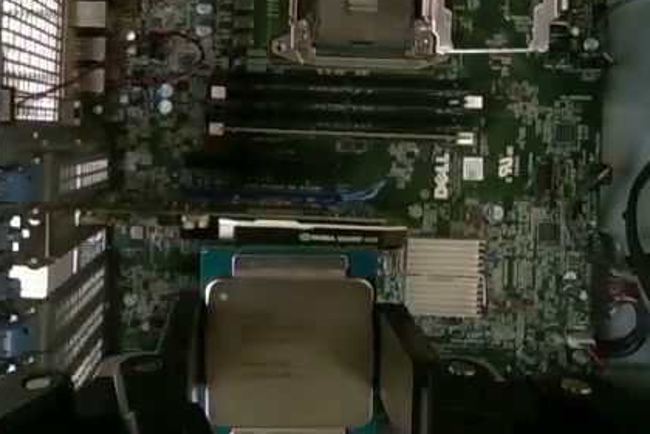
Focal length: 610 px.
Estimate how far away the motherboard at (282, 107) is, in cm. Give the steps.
Physical size ~ 29.0 cm
Edge pixels: (101, 104), (600, 114)
Apparent size = sqrt((600 - 101)**2 + (114 - 104)**2) = 499 px
Depth = focal length * physical size / apparent size = 610 * 29.0 / 499 = 35.5 cm
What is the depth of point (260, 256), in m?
0.161
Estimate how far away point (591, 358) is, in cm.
35.1
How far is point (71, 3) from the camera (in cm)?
32.8
